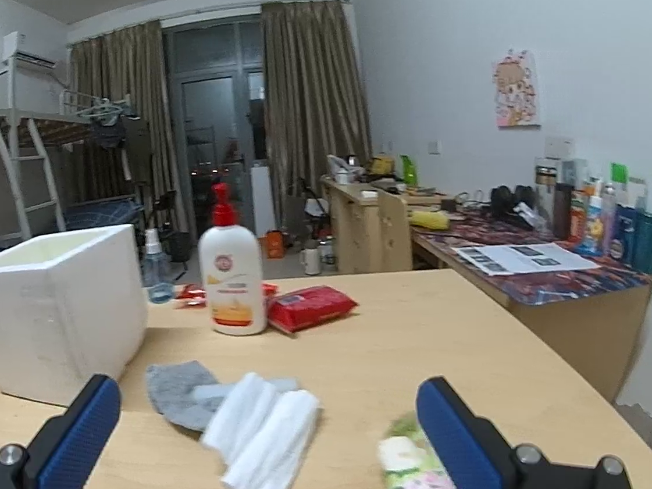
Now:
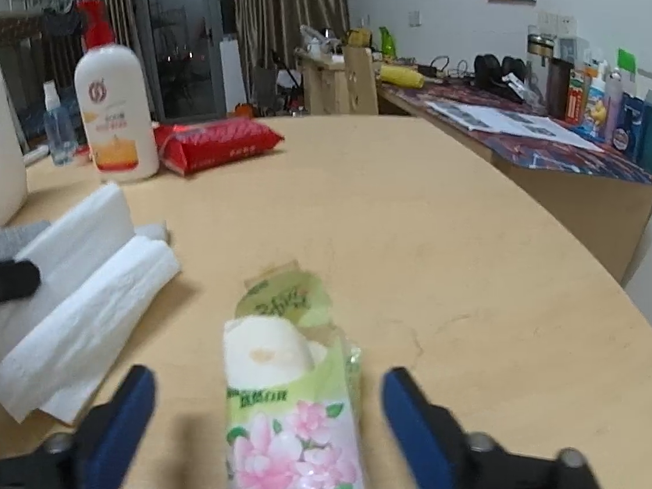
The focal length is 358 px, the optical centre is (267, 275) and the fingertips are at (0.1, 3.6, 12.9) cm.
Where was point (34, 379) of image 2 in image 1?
[253, 474]
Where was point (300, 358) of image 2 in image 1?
[419, 454]
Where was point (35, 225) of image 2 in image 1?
[187, 364]
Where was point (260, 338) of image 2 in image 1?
[400, 447]
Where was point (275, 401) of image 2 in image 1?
[414, 472]
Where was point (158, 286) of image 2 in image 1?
[313, 422]
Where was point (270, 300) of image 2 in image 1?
[400, 429]
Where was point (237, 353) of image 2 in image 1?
[390, 454]
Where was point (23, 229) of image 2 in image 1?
[178, 367]
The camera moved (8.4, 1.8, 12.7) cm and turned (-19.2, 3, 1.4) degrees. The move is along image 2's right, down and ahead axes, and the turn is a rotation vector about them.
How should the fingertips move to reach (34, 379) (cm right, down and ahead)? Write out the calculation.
Same point in image 1: (253, 474)
Lens distortion: too large to triangulate
Depth by eye: about 12.9 cm
Right of the camera: about -10.4 cm
Down from the camera: about 4.6 cm
Offset = (right, down, depth) - fingertips = (-10.4, 4.6, 12.9) - (0.1, 3.6, 12.9) = (-10.5, 1.0, 0.0) cm
Between the fingers? no
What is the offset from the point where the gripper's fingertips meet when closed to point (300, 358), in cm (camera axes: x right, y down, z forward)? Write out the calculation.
Same point in image 1: (419, 454)
Lens distortion: too large to triangulate
Depth by eye: about 11.5 cm
Right of the camera = (x - centre x) * depth / focal length = (300 - 267) * 11.5 / 358 = 1.1 cm
Down from the camera = (y - centre y) * depth / focal length = (358 - 275) * 11.5 / 358 = 2.7 cm
Offset = (right, down, depth) - fingertips = (1.1, 2.7, 11.5) - (0.1, 3.6, 12.9) = (1.0, -0.9, -1.4) cm
Between the fingers? maybe
